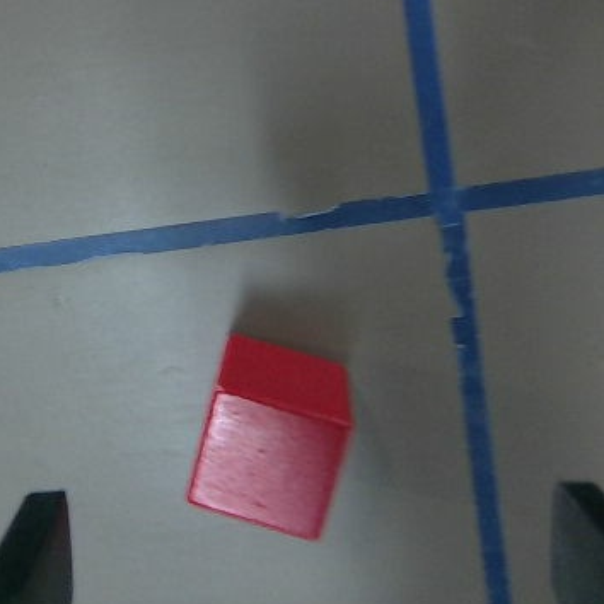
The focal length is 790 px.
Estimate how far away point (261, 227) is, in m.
0.280
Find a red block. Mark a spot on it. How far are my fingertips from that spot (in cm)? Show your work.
Where the fingertips would meet: pixel (304, 505), depth ≈ 16.0 cm
Red block: pixel (278, 423), depth ≈ 25.2 cm
Forward = object depth - fingertip depth = 25.2 - 16.0 = 9.2 cm
Right of the fingertips ≈ -0.1 cm
Down from the fingertips ≈ 0.7 cm
Distance = sqrt(forward^2 + right^2 + down^2) = sqrt(9.2^2 + (-0.1)^2 + 0.7^2) = 9.2 cm
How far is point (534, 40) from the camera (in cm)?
25.9
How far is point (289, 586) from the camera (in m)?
0.313
